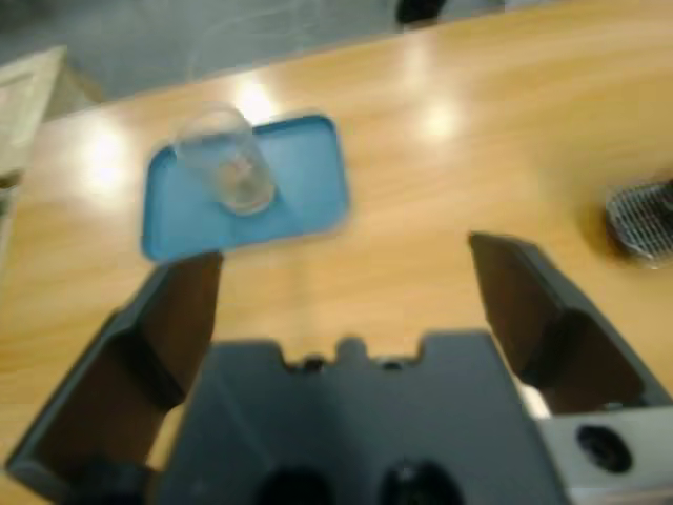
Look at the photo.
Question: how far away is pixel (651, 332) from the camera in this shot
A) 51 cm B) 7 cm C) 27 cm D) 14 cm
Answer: C

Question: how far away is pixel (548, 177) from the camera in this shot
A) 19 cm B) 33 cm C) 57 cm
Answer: B

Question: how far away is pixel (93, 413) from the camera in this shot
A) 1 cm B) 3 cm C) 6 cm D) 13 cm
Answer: C

